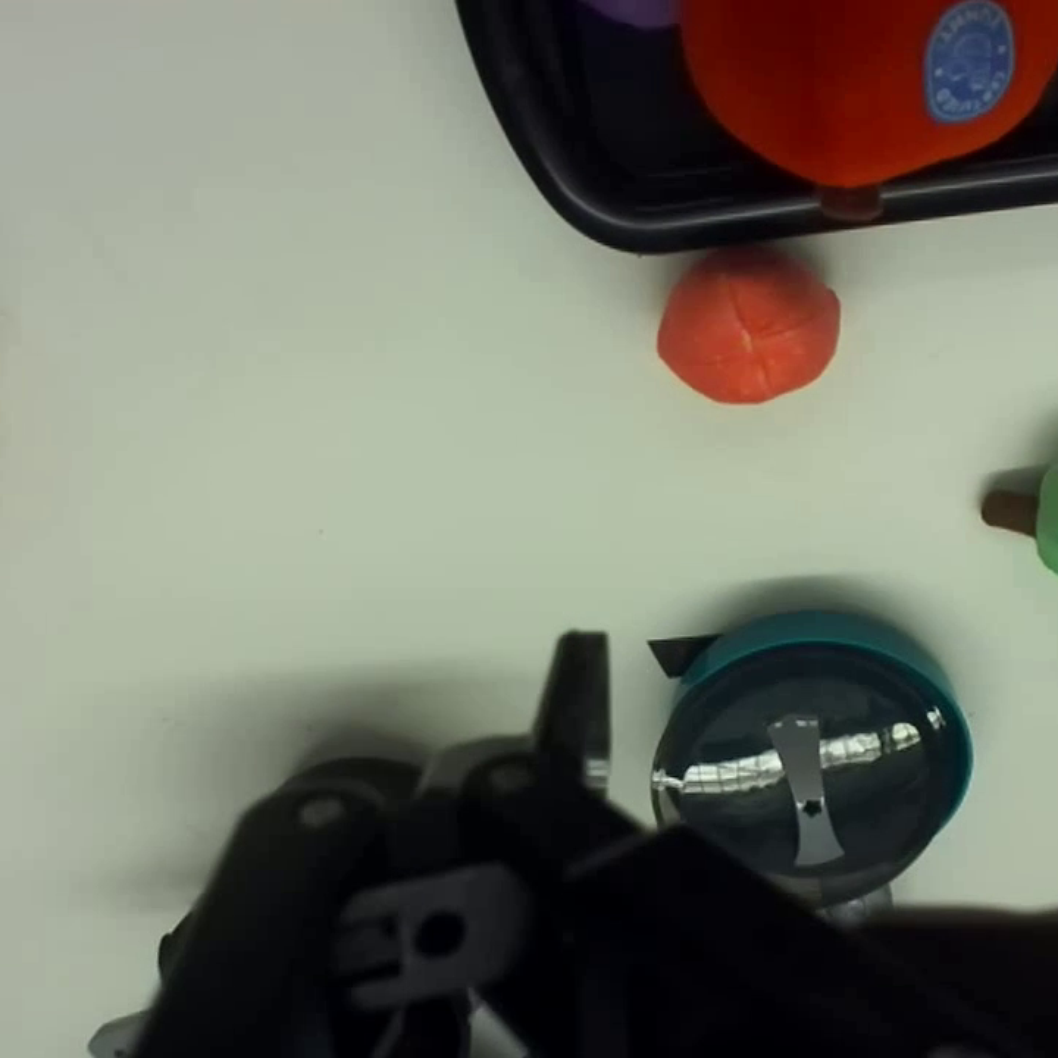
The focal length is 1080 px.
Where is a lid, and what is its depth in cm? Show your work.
Position in the image: (808, 763)
Endpoints: (683, 688), (939, 826)
Apparent span = √((939 - 683)² + (826 - 688)²) = 291 px
Real span ≈ 10.9 cm
Depth = focal length × real span / apparent span = 1080 × 10.9 / 291 = 40.5 cm
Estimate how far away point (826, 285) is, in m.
0.34
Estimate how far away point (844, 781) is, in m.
0.39
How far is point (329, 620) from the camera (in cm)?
41.3
